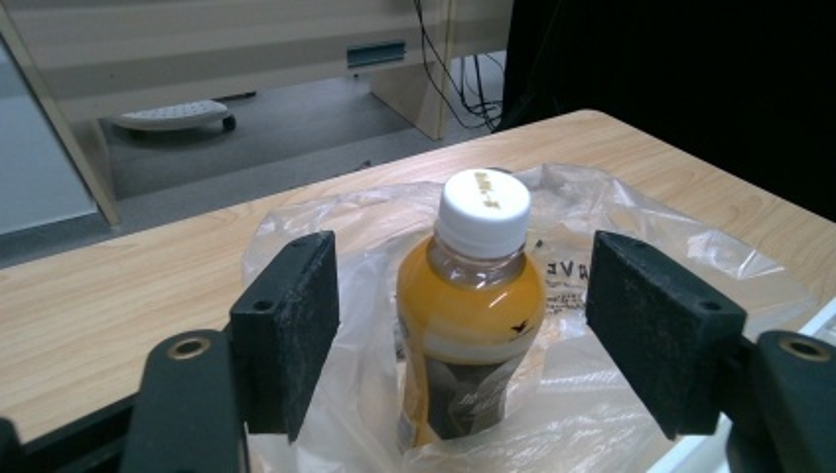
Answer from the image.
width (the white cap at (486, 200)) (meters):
0.03
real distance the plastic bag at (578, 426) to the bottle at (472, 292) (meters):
0.06
